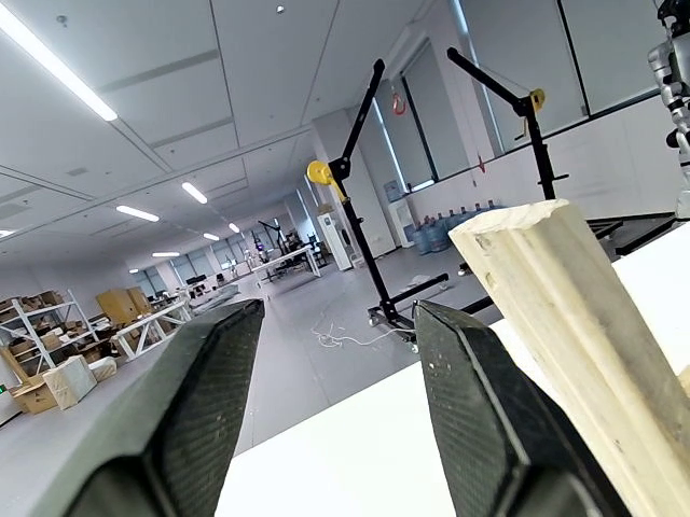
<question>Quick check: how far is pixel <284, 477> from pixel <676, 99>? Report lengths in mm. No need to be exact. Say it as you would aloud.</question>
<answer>two thousand one hundred seventy-eight millimetres</answer>
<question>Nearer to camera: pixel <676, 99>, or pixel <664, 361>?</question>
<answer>pixel <664, 361></answer>
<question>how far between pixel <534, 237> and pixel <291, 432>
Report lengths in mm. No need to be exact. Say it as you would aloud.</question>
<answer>four hundred fifty millimetres</answer>
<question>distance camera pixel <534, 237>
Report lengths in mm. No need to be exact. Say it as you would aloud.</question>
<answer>ninety-four millimetres</answer>
